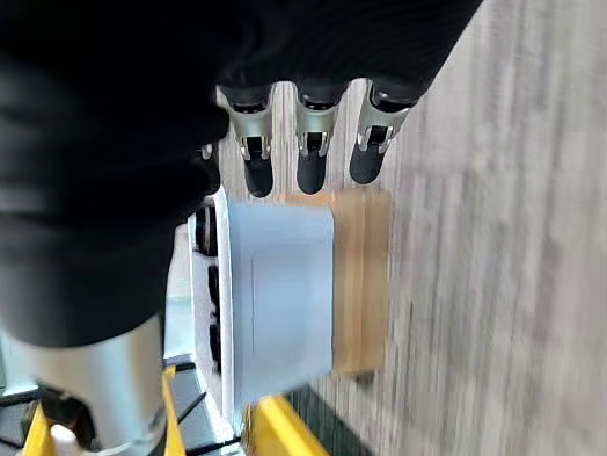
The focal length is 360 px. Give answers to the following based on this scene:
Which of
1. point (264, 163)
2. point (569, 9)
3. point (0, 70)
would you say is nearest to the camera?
point (0, 70)

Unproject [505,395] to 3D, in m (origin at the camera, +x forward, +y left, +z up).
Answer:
(0.549, -0.300, -0.249)

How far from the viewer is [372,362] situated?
79.9cm

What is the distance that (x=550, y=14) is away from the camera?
45.1 centimetres

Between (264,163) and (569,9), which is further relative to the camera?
(569,9)

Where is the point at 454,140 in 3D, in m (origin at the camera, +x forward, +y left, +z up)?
(0.592, -0.236, 0.136)

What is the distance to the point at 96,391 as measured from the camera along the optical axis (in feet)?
0.21

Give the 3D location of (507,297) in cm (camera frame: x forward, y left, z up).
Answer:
(53.3, -29.1, -10.0)

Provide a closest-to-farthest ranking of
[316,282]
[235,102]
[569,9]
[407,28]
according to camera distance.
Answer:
[407,28], [235,102], [569,9], [316,282]

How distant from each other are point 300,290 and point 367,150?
0.56 metres

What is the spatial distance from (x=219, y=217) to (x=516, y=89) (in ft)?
1.49

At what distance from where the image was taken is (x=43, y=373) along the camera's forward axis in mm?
63

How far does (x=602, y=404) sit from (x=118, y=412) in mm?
559

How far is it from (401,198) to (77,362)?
0.70m

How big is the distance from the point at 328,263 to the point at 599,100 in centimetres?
46.3

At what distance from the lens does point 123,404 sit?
6.9cm

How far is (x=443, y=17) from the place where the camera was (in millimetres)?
73

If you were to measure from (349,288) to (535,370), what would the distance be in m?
0.34

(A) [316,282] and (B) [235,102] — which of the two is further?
(A) [316,282]

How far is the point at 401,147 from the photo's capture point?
703 millimetres

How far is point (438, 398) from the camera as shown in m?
0.67

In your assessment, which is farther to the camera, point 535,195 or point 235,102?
point 535,195

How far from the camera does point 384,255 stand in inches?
30.56
